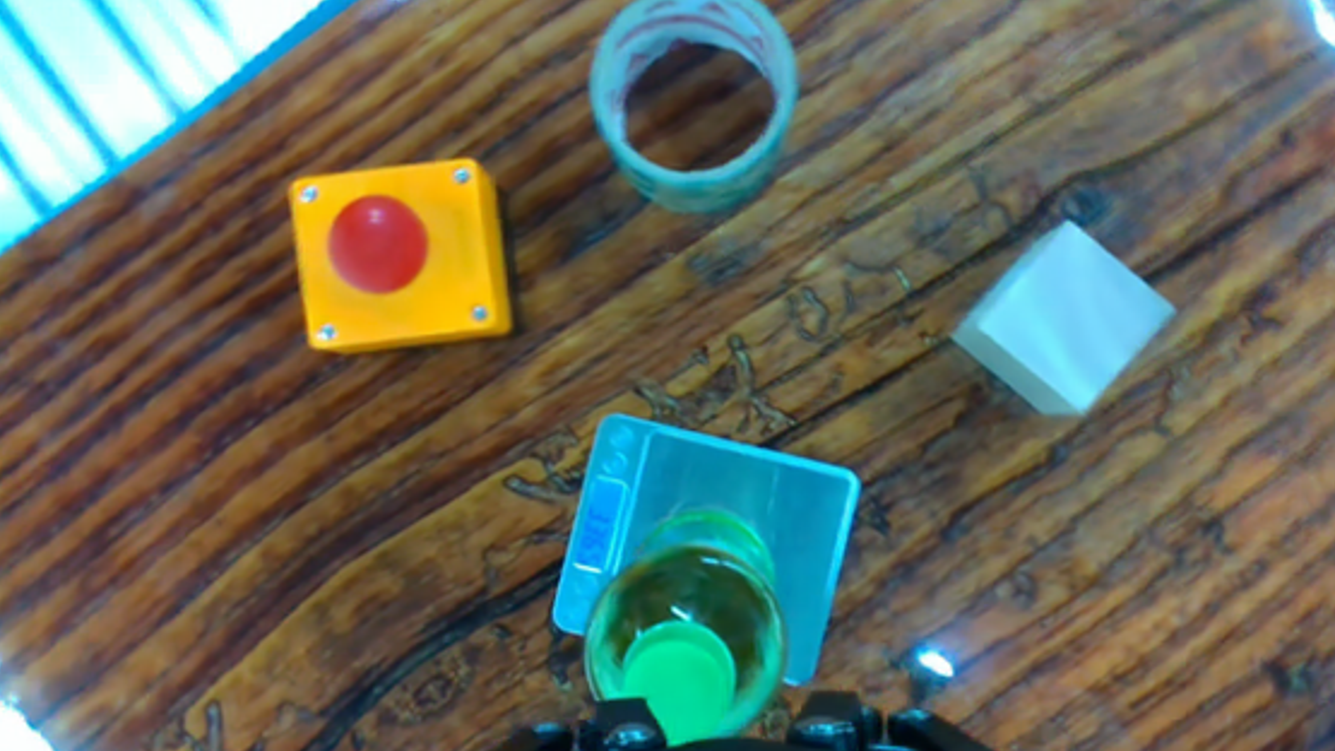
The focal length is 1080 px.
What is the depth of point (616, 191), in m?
0.520
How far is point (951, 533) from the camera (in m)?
0.522
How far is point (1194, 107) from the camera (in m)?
0.519
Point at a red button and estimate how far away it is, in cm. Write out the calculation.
Position in the image: (378, 241)
Opposite edges: (330, 244), (426, 244)
Size in the image = 426 - 330 = 96 px
Physical size ≈ 3.8 cm
Distance from the camera = focal length · physical size / size in the image = 1080 · 3.8 / 96 = 42.8 cm
